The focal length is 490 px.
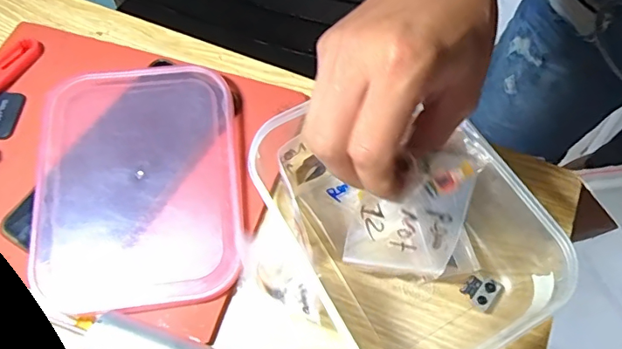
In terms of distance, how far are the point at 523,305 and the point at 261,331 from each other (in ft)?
0.547

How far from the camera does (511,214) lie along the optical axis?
13.30 inches

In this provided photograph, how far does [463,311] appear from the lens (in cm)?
31.0

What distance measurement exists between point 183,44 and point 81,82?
9.1 centimetres

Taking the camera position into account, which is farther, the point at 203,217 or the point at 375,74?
the point at 203,217

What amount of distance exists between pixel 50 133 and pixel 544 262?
34.2 cm

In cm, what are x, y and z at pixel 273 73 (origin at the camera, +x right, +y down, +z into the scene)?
(-3.0, -8.1, 39.3)

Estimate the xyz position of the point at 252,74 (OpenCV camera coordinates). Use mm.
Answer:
(-47, -80, 390)

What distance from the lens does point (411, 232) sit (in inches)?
10.80

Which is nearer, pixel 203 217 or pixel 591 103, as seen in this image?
pixel 203 217

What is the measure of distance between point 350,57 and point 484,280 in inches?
6.93

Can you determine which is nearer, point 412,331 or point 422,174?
point 422,174

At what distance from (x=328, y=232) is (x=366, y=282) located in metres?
0.041

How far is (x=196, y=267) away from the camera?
30.8cm

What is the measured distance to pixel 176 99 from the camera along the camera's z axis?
1.149 ft

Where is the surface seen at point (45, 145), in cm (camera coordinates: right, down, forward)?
(-17.9, -2.0, 33.0)

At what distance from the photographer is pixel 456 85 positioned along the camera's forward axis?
0.802 ft

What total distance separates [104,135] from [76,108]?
0.030 metres

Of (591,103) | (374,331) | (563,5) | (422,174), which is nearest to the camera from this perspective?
(422,174)

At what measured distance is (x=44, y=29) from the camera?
402mm

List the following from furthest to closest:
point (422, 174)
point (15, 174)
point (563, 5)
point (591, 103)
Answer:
point (591, 103), point (563, 5), point (15, 174), point (422, 174)

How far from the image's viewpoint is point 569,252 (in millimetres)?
255

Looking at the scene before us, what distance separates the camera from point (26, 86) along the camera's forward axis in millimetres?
370
